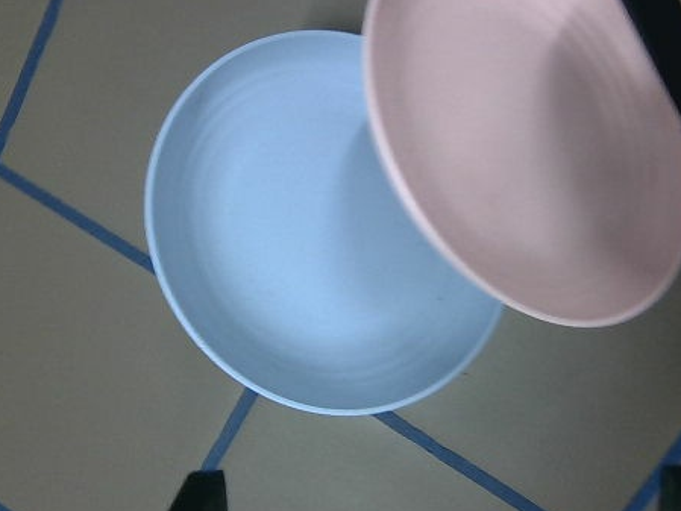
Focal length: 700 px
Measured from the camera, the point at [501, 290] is 11.3 in away.
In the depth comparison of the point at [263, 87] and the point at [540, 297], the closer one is the point at [540, 297].
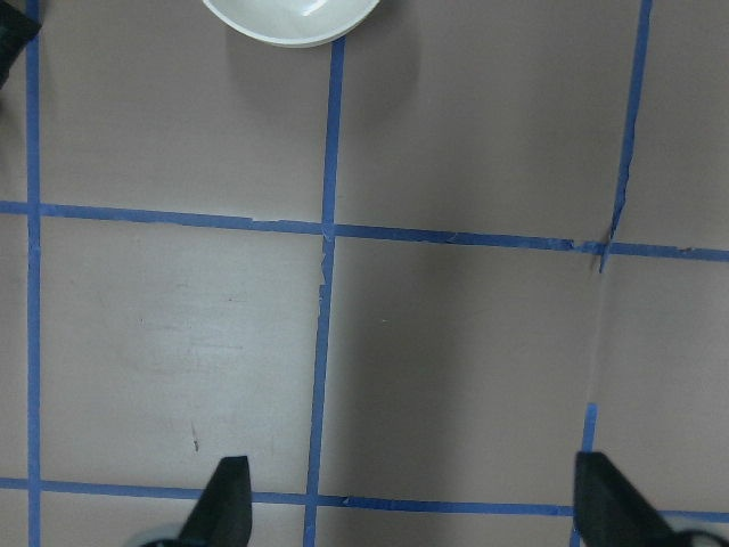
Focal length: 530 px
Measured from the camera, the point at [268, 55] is 16.5 in away.
